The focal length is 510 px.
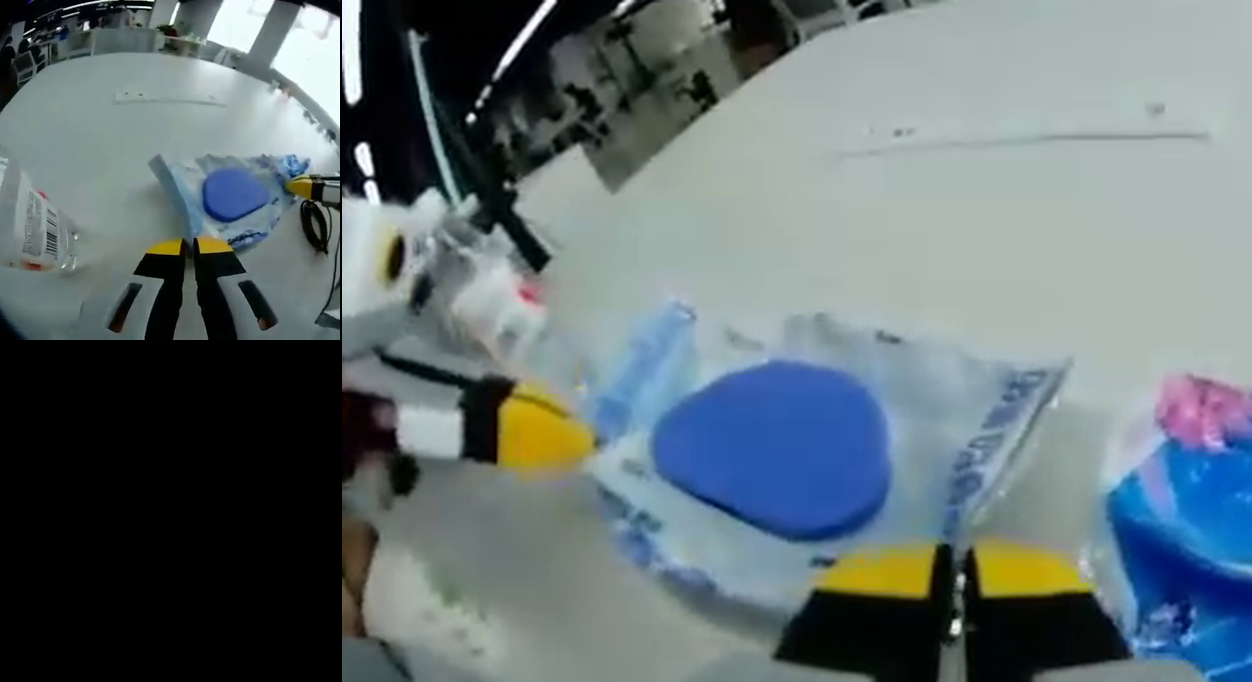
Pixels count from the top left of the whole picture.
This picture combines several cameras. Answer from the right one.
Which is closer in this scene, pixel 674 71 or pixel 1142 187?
pixel 1142 187

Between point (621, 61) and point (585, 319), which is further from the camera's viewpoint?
point (621, 61)

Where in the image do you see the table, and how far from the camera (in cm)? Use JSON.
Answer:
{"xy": [1193, 215], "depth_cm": 17.7}

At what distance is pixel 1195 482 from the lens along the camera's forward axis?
0.104 m

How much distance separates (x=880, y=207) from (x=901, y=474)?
0.205 m

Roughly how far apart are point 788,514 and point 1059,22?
57.5cm

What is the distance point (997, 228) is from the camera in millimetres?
240

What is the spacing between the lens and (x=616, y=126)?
5.085 metres

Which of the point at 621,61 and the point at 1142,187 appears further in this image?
the point at 621,61

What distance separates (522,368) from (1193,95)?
48.4 centimetres

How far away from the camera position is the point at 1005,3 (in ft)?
1.915

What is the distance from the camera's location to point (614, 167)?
4.521 m

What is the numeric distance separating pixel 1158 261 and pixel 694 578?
0.749ft

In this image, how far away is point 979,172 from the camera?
11.14 inches

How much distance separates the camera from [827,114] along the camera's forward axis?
0.498 metres

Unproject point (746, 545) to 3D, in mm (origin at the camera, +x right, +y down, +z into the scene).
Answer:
(-21, 71, 169)

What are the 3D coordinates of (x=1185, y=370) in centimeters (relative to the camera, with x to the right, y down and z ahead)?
(13.2, 1.2, 13.8)

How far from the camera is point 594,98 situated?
4.881 m
